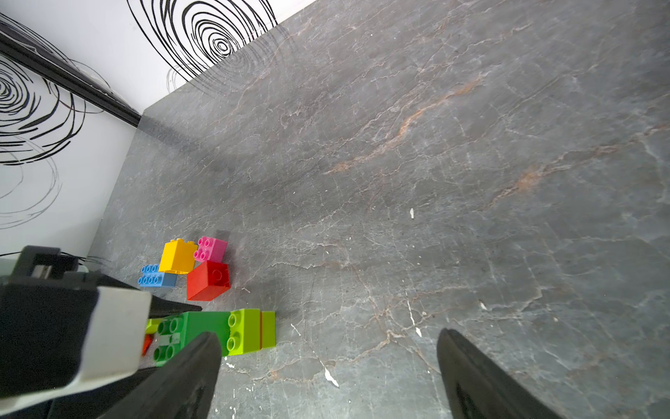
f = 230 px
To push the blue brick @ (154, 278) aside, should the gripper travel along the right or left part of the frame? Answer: left
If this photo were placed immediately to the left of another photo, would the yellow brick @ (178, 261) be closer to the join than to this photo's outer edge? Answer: no
